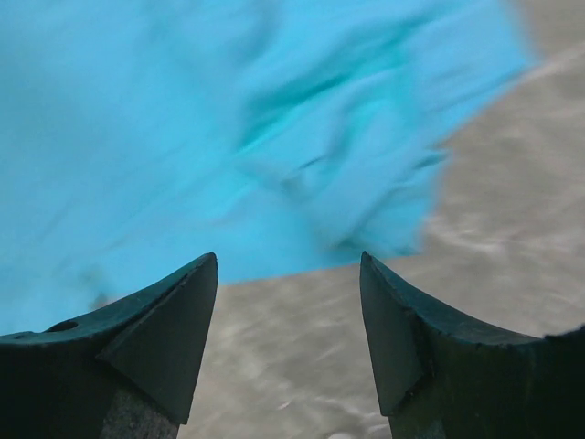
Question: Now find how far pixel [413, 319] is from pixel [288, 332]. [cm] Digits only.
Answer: 23.5

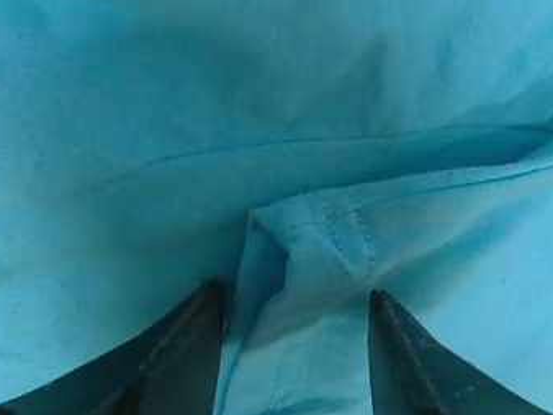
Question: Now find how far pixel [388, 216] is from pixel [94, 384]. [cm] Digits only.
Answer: 7.9

